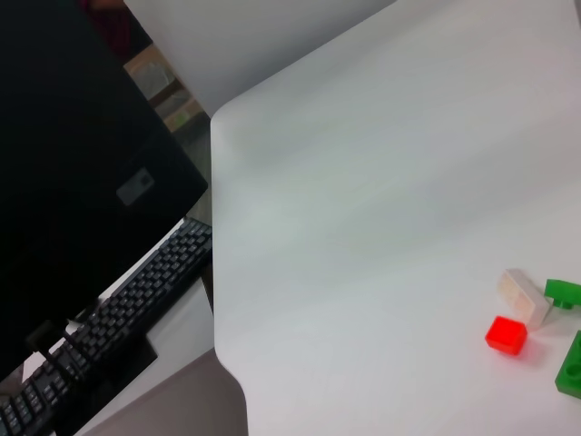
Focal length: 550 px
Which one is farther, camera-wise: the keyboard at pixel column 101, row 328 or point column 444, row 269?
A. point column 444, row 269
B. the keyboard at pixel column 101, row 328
B
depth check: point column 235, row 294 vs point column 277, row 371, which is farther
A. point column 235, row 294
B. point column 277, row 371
A
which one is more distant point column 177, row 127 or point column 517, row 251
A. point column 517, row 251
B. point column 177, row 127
B
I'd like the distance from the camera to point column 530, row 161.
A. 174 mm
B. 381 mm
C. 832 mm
B
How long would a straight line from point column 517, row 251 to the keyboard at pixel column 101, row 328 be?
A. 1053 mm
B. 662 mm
B
